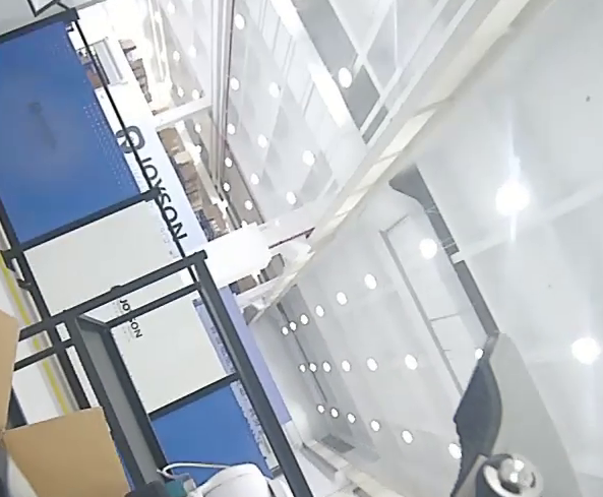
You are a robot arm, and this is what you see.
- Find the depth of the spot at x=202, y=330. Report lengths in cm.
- The depth is 322.7 cm.
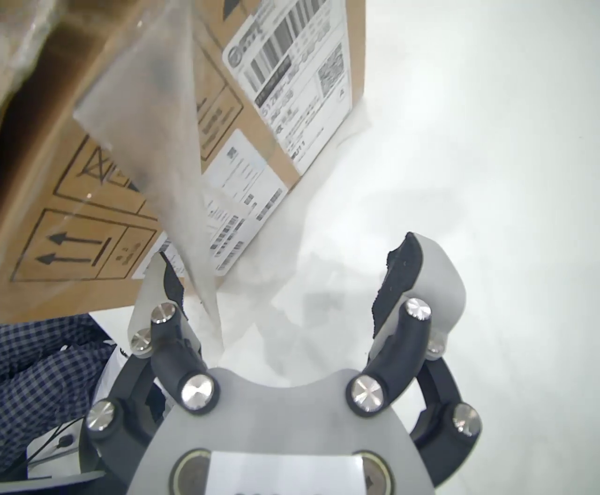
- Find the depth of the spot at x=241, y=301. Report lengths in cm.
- The depth is 21.4 cm.
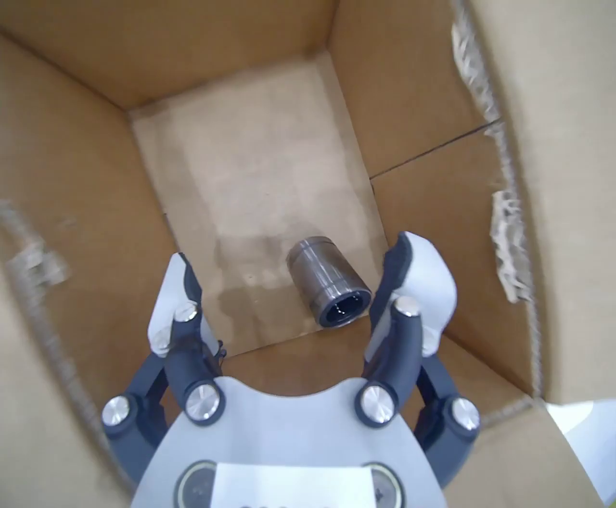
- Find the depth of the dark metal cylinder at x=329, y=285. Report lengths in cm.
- The depth is 18.3 cm.
